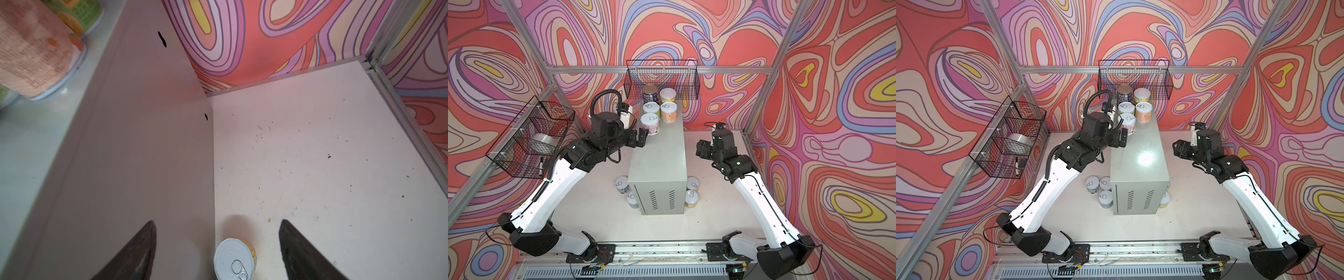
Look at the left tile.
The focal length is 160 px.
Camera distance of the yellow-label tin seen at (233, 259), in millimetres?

That's 292 mm.

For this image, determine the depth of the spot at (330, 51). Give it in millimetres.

472 mm from the camera.

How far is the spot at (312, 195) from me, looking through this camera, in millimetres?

347 mm or so.

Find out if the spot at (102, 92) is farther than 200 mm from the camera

No

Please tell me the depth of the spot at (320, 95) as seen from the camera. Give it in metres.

It's about 0.443 m away.

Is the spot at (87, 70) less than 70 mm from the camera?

No

